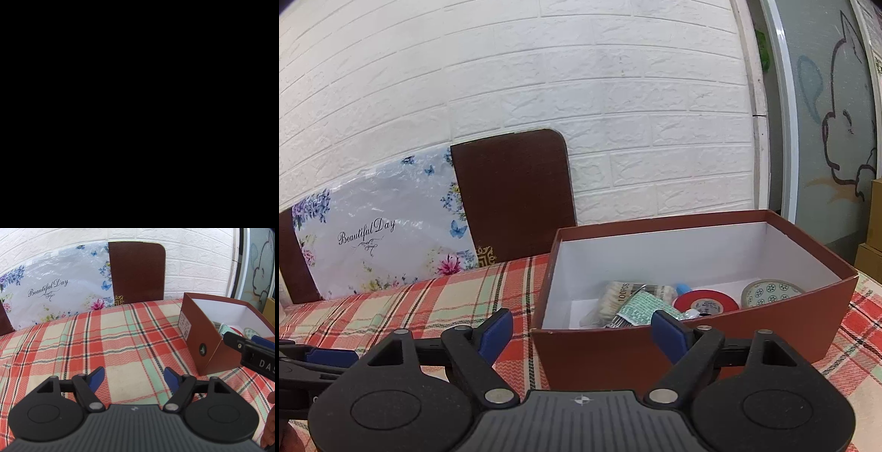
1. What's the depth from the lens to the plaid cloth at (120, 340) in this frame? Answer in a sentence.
Along the camera's viewing axis, the plaid cloth at (120, 340) is 12.3 in out.
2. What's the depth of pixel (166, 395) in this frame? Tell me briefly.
Along the camera's viewing axis, pixel (166, 395) is 7.9 in out.
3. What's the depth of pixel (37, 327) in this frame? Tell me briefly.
Along the camera's viewing axis, pixel (37, 327) is 14.6 in out.
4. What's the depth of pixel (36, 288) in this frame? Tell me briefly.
Along the camera's viewing axis, pixel (36, 288) is 12.7 in out.
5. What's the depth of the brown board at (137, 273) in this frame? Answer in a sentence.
Along the camera's viewing axis, the brown board at (137, 273) is 16.0 in out.
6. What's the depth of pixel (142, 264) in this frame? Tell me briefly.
Along the camera's viewing axis, pixel (142, 264) is 15.4 in out.
